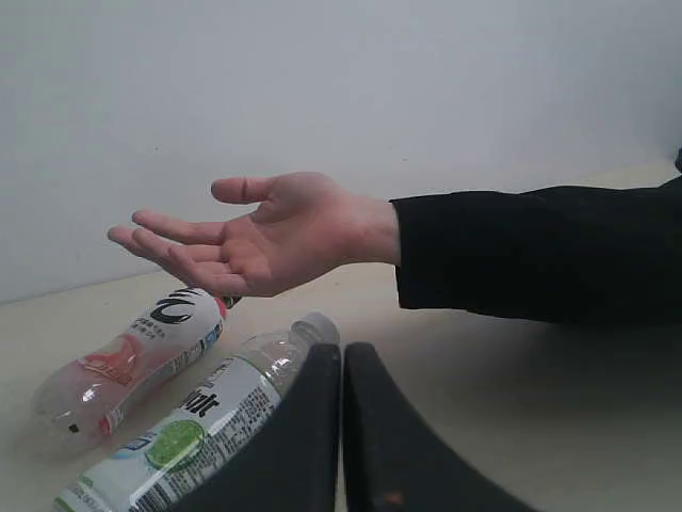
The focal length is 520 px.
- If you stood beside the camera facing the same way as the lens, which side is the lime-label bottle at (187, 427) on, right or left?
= left
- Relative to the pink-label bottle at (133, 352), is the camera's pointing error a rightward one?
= yes
